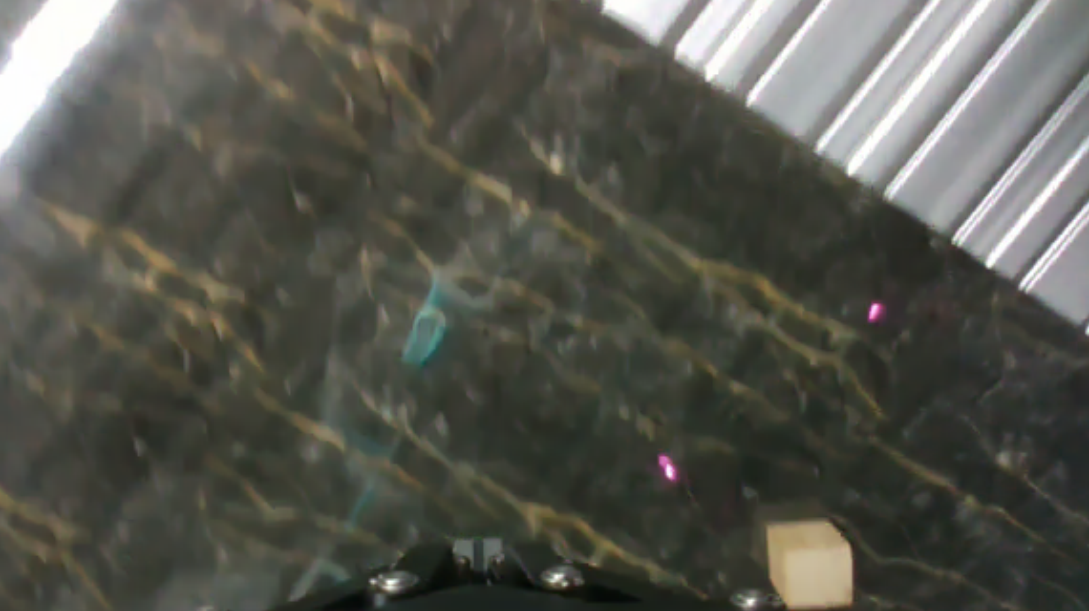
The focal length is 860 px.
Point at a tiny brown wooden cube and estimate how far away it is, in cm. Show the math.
Location: (811, 560)
Opposite edges: (807, 520), (813, 610)
Span in pixels = √((813 − 807)² + (610 − 520)²) = 90 px
Actual span ≈ 4.0 cm
Depth = focal length × actual span / span in pixels = 860 × 4.0 / 90 = 38.2 cm
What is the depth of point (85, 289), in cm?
38.5
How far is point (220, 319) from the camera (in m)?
0.39
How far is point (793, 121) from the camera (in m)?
0.35
